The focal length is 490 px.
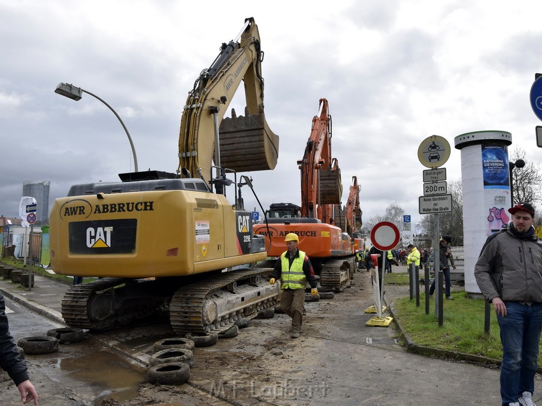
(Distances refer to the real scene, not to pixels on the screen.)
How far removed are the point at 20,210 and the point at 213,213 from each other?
16.5 meters

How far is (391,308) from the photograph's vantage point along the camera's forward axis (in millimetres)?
11430

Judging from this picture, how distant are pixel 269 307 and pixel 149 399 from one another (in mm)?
6259

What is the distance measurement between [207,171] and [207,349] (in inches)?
132

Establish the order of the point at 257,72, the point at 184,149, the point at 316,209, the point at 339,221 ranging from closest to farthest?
the point at 184,149
the point at 257,72
the point at 316,209
the point at 339,221

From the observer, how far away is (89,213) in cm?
785

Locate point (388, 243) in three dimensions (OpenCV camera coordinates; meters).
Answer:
(2.44, 0.84, 10.14)

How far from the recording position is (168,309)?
11.2 meters

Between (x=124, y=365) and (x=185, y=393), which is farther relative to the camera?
(x=124, y=365)

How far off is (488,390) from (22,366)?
15.5 feet

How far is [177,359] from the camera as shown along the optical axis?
20.6 ft

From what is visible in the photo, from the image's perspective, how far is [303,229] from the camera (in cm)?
1513

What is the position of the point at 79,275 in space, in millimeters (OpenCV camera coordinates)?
(-3118, 1181, 7940)

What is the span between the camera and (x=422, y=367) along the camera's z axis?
644cm

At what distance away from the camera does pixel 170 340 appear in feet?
24.0

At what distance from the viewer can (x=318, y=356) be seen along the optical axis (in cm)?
713

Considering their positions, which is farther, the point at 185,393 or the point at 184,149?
the point at 184,149

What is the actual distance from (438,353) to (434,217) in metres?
3.41

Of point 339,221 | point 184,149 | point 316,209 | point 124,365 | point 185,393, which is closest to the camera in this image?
point 185,393

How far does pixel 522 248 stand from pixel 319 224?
10522mm

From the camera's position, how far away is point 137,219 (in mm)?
7508

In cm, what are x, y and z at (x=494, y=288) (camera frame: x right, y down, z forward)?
(214, 82, 471)

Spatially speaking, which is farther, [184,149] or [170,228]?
[184,149]
